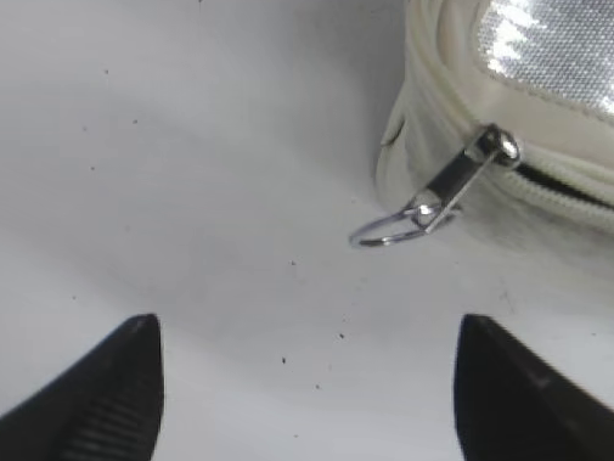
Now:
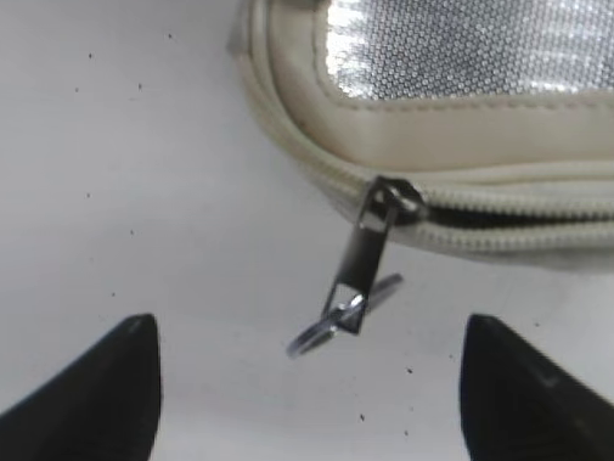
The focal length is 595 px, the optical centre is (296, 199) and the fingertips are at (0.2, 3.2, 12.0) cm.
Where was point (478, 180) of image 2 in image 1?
[560, 158]
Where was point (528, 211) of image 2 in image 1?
[592, 192]
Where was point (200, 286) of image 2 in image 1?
[185, 189]
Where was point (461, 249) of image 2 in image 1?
[531, 201]
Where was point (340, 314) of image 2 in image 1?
[420, 216]
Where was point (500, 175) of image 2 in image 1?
[575, 164]
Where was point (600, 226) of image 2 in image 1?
out of view
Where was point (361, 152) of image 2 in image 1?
[477, 106]
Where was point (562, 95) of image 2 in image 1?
out of view
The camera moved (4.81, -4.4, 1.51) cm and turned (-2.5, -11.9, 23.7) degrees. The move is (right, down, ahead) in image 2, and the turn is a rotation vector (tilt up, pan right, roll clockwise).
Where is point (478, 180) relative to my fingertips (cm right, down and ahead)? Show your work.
In image 1: (560, 158)
Lens distortion: small
Without the rotation = (560, 158) rotated by (2.5, 11.9, -23.7) degrees = (673, -18)
Parallax in y = -18 - 180 = -198 px
Pixels from centre = -18 - 199 = -217 px
Depth = (focal length · move down - pixels from centre · move ahead) / parallax = (595 · (-4.4) - (-217) · 1.51) / (-198) = (-2618 - (-327.67)) / (-198) = -2290.33 / (-198) = 11.6 cm
Right of the camera = (x - centre x) · depth / focal length = (478 - 296) · 11.6 / 595 = 3.5 cm
Down from the camera = (y - centre y) · depth / focal length = (180 - 199) · 11.6 / 595 = -0.4 cm
Offset = (right, down, depth) - fingertips = (3.5, -0.4, 11.6) - (0.2, 3.2, 12.0) = (3.3, -3.6, -0.4) cm
Between the fingers? no
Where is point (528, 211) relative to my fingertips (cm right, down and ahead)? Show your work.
In image 1: (592, 192)
Lens distortion: small
Without the rotation = (592, 192) rotated by (2.5, 11.9, -23.7) degrees = (726, 1)
Parallax in y = 1 - 211 = -210 px
Pixels from centre = 1 - 199 = -198 px
Depth = (focal length · move down - pixels from centre · move ahead) / parallax = (595 · (-4.4) - (-198) · 1.51) / (-210) = (-2618 - (-298.98)) / (-210) = -2319.02 / (-210) = 11.0 cm
Right of the camera = (x - centre x) · depth / focal length = (528 - 296) · 11.0 / 595 = 4.3 cm
Down from the camera = (y - centre y) · depth / focal length = (211 - 199) · 11.0 / 595 = 0.2 cm
Offset = (right, down, depth) - fingertips = (4.3, 0.2, 11.0) - (0.2, 3.2, 12.0) = (4.1, -3.0, -1.0) cm
Between the fingers? no
